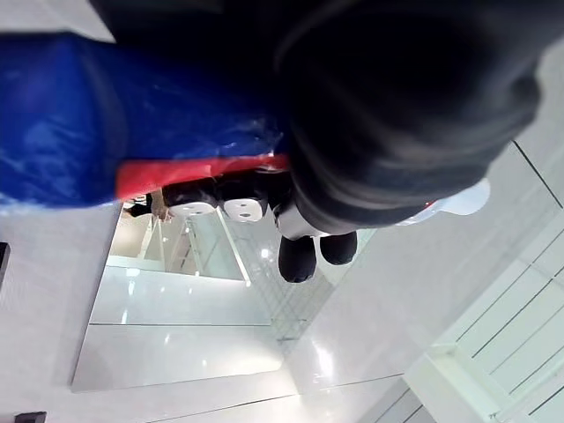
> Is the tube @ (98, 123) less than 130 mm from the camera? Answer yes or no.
yes
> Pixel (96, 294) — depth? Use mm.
514 mm
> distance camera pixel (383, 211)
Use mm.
81 mm
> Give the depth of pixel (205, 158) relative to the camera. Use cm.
7 cm
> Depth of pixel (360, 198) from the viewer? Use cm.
7 cm
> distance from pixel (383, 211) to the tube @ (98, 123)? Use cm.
8 cm
